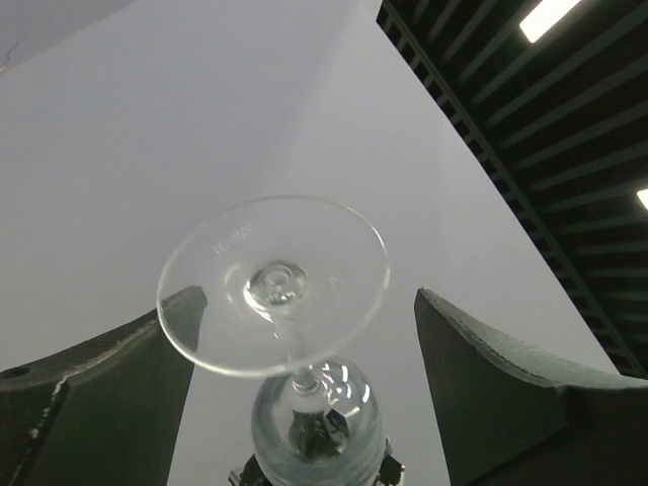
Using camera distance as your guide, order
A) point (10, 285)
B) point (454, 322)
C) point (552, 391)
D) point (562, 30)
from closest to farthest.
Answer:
point (552, 391)
point (454, 322)
point (10, 285)
point (562, 30)

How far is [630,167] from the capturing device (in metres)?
2.091

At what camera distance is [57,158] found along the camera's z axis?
623 millimetres

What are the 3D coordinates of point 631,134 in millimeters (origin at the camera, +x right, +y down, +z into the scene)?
(1480, -554, 1910)

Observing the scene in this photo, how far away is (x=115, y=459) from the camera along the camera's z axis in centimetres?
8.8

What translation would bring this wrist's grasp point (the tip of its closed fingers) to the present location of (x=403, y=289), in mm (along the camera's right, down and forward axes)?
(131, 48, 498)

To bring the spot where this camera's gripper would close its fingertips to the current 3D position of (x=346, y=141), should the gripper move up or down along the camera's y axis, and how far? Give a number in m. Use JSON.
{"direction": "up", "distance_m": 0.196}

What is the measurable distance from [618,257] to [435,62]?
1732mm

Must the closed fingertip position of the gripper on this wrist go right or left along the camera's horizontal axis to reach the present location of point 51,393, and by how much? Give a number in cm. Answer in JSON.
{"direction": "left", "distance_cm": 4.1}

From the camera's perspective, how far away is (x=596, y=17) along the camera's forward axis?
5.230 ft

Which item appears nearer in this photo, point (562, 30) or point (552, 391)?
point (552, 391)

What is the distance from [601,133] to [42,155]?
7.615 feet

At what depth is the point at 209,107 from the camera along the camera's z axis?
647 millimetres

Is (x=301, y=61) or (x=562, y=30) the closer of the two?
(x=301, y=61)

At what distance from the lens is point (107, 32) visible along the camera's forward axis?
0.645 metres

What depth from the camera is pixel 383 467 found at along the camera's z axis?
0.352 metres

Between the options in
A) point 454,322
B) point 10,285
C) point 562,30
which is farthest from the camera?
point 562,30

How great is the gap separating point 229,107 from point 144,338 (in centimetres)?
61.2

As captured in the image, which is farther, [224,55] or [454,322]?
[224,55]

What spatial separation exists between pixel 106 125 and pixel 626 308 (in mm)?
3060

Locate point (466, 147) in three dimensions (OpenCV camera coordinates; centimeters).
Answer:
(23.9, -17.4, 68.2)

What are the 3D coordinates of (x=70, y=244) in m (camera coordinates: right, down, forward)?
(-0.401, -0.005, 0.613)

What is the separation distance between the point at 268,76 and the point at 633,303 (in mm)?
2829

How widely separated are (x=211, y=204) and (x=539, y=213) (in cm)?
265.6

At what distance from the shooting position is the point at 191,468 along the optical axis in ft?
1.967

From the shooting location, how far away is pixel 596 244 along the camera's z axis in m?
2.576

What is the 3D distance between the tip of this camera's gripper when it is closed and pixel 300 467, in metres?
0.083
